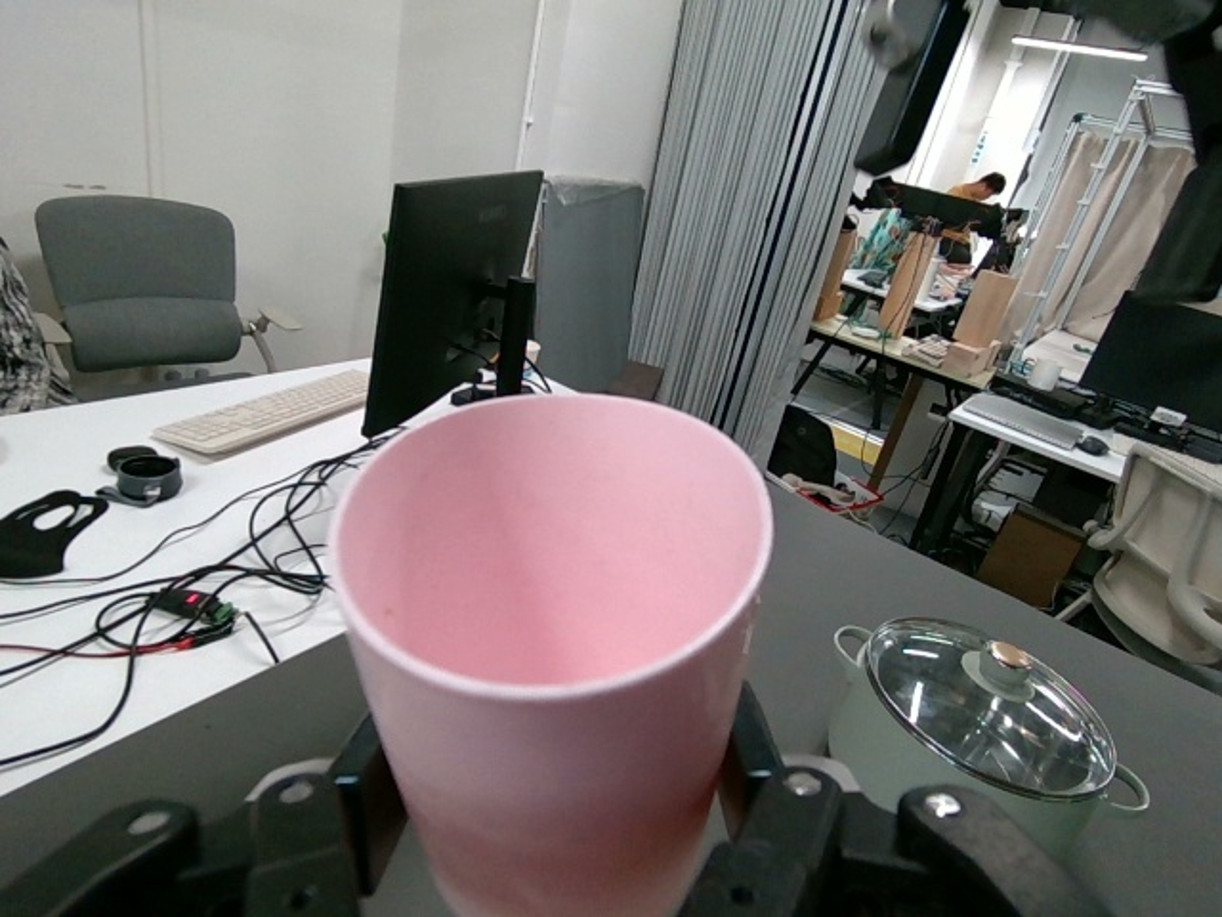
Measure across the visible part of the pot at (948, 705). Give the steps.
True size ≈ 28.6 cm
Edges: (846, 696), (1137, 776)
Size in the image = √((1137 - 846)² + (776 - 696)²) = 302 px
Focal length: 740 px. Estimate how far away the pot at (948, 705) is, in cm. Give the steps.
Distance = focal length × true size / size in the image = 740 × 28.6 / 302 = 70.1 cm
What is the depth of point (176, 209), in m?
1.90
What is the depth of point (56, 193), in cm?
184.8
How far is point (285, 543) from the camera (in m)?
0.94
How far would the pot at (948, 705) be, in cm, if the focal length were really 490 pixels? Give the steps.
Distance = focal length × true size / size in the image = 490 × 28.6 / 302 = 46.4 cm
